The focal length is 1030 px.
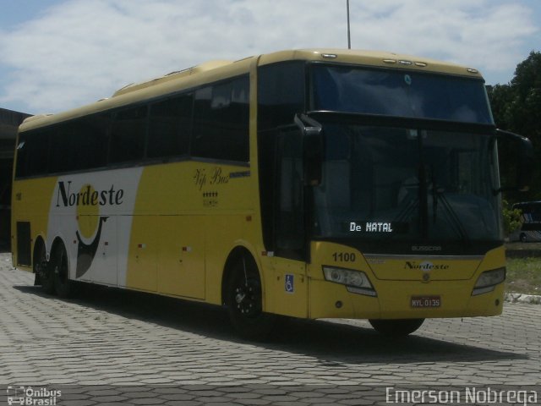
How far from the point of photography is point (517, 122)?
54.2 m

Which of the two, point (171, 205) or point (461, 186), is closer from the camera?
point (461, 186)

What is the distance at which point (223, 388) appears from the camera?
865 cm

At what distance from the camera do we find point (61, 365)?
1015cm

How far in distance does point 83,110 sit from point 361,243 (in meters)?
9.53

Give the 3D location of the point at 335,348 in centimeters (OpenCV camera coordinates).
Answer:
(78, 174, 1232)

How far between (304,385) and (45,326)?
6588 millimetres

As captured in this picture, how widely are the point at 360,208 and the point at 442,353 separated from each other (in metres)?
1.96

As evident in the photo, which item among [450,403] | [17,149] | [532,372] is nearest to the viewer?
[450,403]

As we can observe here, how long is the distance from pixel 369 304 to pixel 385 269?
0.43 m

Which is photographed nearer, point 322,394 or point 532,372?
point 322,394

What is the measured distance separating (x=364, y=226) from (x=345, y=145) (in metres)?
0.94

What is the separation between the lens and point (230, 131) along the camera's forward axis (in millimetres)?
13336

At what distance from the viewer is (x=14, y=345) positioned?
39.4ft

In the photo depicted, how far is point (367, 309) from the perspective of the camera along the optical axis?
11.4 meters

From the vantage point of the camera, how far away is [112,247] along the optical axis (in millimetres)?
17609

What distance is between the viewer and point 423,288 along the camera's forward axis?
11695 millimetres

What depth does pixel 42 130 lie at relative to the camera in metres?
21.6

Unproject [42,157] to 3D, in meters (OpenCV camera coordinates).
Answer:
(-4.77, -0.95, 21.47)

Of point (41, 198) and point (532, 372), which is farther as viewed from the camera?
point (41, 198)

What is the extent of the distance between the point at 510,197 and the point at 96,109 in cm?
4816

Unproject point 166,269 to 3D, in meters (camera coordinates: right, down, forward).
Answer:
(-1.56, 1.00, 15.40)

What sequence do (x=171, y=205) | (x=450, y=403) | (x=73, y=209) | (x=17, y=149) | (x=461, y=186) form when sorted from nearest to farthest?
(x=450, y=403) < (x=461, y=186) < (x=171, y=205) < (x=73, y=209) < (x=17, y=149)
